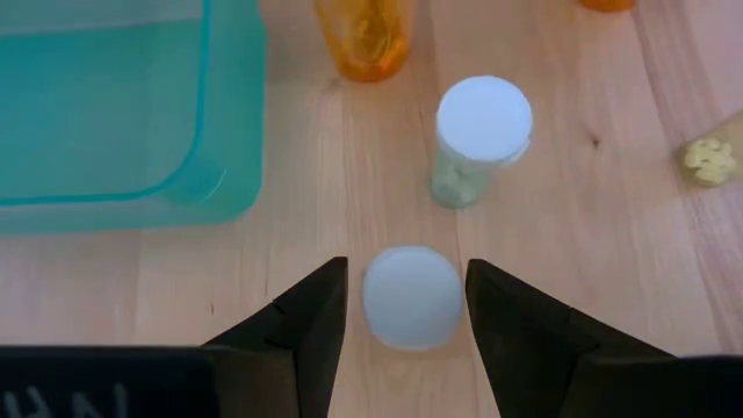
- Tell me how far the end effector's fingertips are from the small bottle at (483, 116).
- 2.0 in
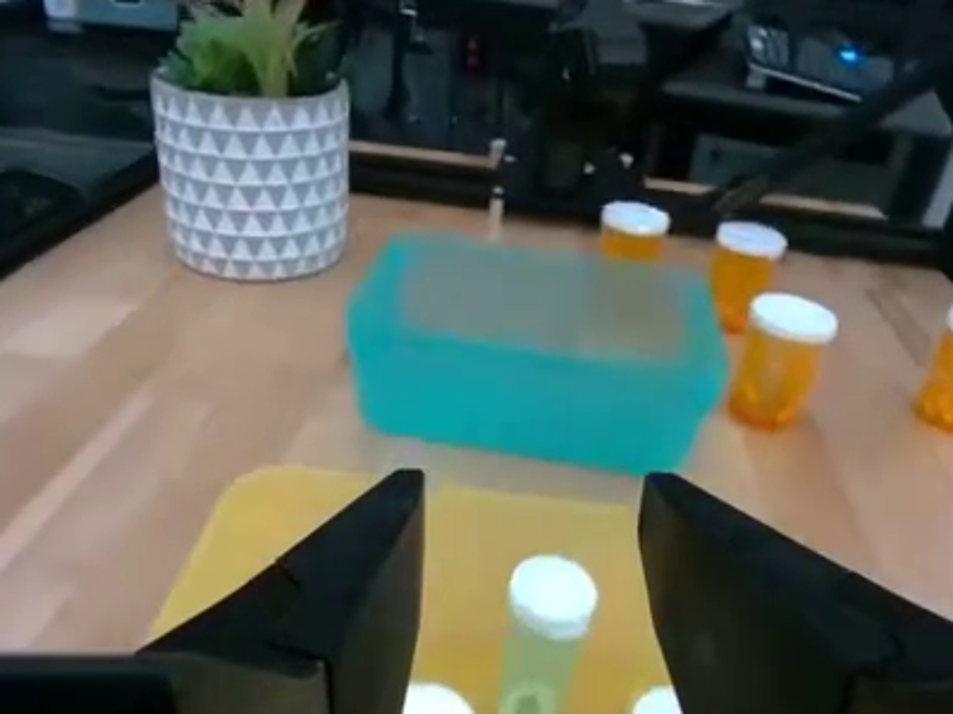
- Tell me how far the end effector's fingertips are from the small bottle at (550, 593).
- 5.3 in
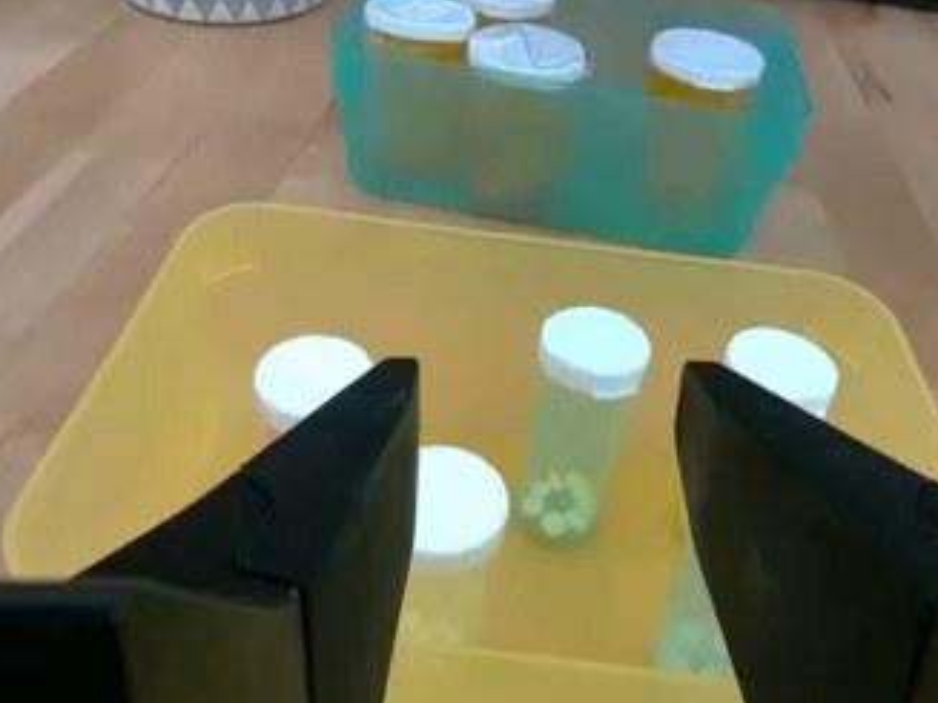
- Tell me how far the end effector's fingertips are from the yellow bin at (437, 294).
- 6.1 in
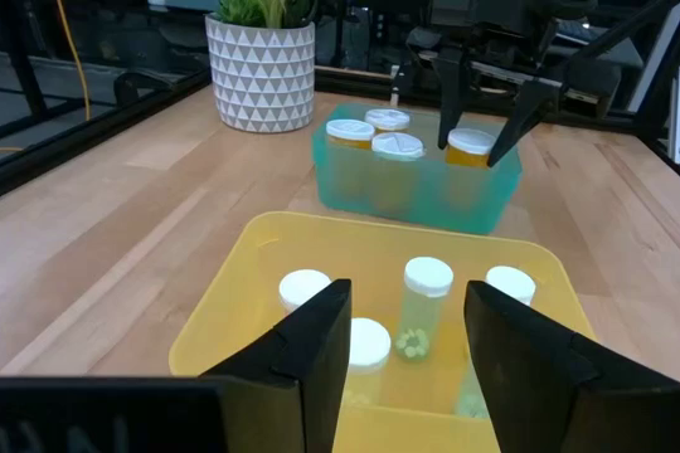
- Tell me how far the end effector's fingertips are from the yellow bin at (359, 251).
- 6.2 in
